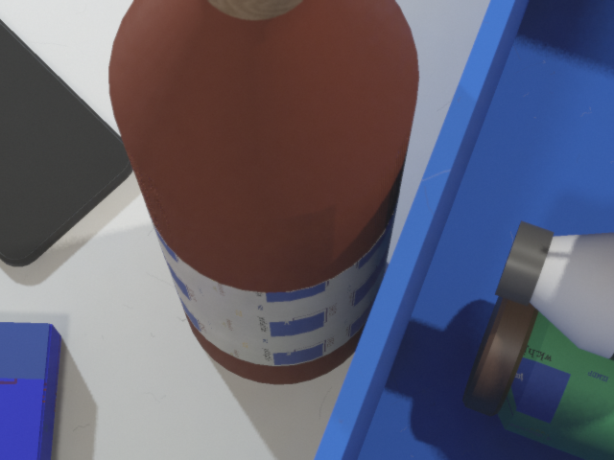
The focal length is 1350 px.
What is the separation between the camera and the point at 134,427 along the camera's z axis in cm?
58.6

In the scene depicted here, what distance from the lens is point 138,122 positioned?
368 mm

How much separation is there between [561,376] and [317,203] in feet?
0.63

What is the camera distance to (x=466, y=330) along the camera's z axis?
59.5 cm

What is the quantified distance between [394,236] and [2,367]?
0.18 meters

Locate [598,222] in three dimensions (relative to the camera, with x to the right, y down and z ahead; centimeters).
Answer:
(13.2, -0.3, 61.0)

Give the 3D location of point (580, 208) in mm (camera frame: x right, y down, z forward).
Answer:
(124, -10, 613)

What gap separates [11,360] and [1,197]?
0.264 ft

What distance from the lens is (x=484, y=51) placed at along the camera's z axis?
15.70 inches

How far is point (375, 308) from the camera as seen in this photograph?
375mm

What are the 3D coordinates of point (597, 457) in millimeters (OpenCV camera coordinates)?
(116, 91, 538)

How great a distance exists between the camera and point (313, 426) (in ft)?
1.92

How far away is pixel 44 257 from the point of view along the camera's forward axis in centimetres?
60.9

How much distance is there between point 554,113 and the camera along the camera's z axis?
0.63 metres

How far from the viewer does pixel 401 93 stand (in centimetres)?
37.2

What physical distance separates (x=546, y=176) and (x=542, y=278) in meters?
0.13

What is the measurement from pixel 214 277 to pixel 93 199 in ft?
0.60
